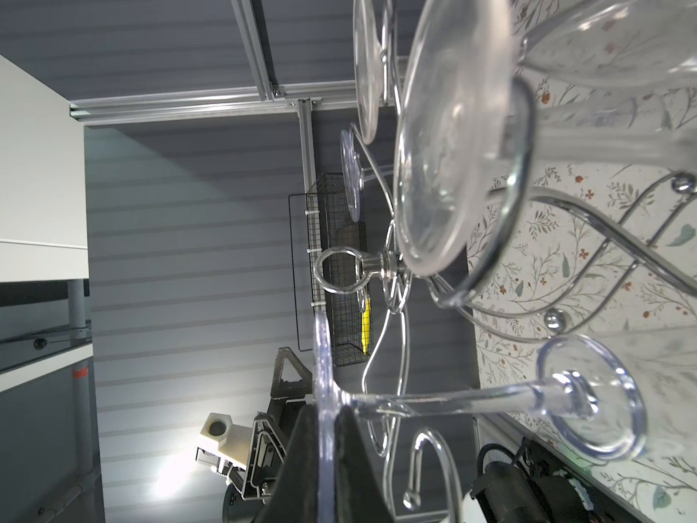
### Say whether the surface at x=168, y=104 sits closer to the lens than the surface at x=148, y=51 does. Reply YES or NO.
NO

### What's the z-distance of the surface at x=158, y=265 from the camera?
about 0.702 metres

### What's the camera's distance to the surface at x=577, y=458?
about 0.475 metres

### Let me know the depth of the surface at x=256, y=163.
about 0.740 metres

### How far away does the surface at x=141, y=224 sit from the point where this was shot?
about 0.700 metres

### Q: distance between the surface at x=141, y=224 and the surface at x=256, y=163?
about 0.321 metres

### Checking: how far is the surface at x=150, y=161 from my camera right now?
about 0.708 metres

### The surface at x=150, y=161 and the surface at x=158, y=265: distance?
about 0.250 metres

